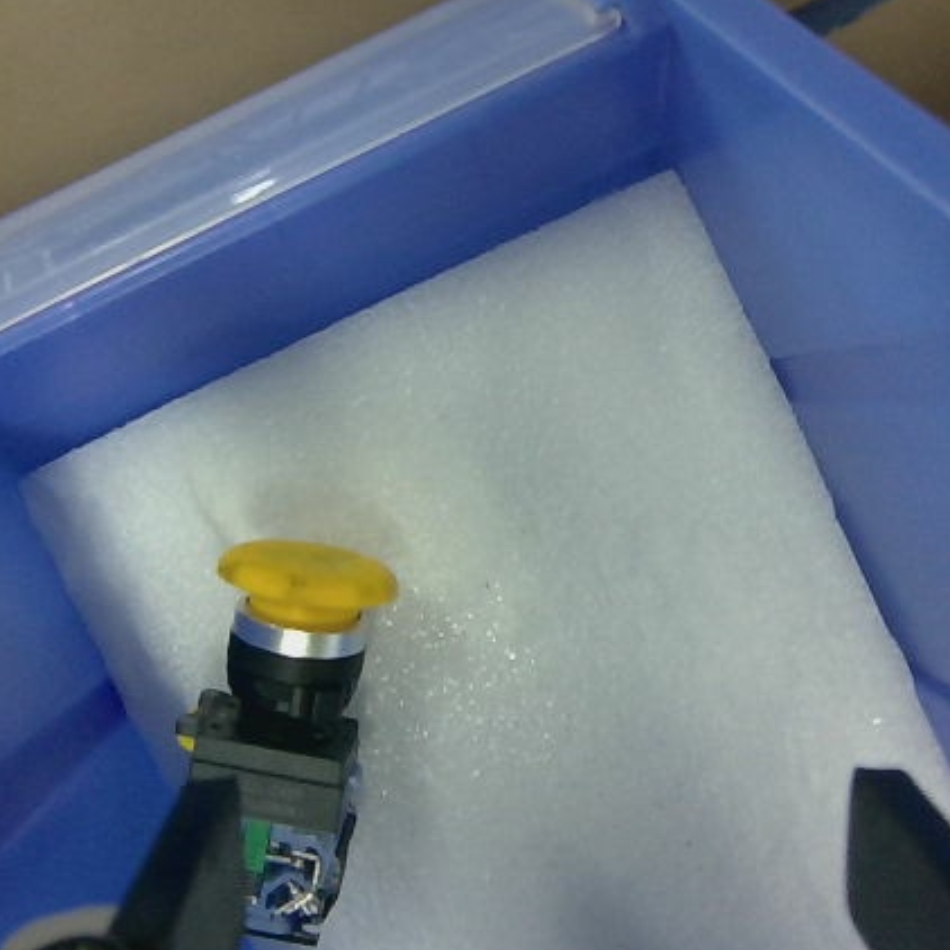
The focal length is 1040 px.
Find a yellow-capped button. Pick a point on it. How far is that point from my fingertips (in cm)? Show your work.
Where the fingertips would meet: at (537, 803), depth ≈ 16.0 cm
Yellow-capped button: at (302, 584), depth ≈ 20.9 cm
Forward = object depth - fingertip depth = 20.9 - 16.0 = 4.9 cm
Right of the fingertips ≈ -4.3 cm
Down from the fingertips ≈ -2.6 cm
Total distance = √(forward² + right² + down²) = √(4.9² + (-4.3)² + (-2.6)²) = 7.0 cm
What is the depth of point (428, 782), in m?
0.236
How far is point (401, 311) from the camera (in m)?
0.238
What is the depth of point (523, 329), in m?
0.238
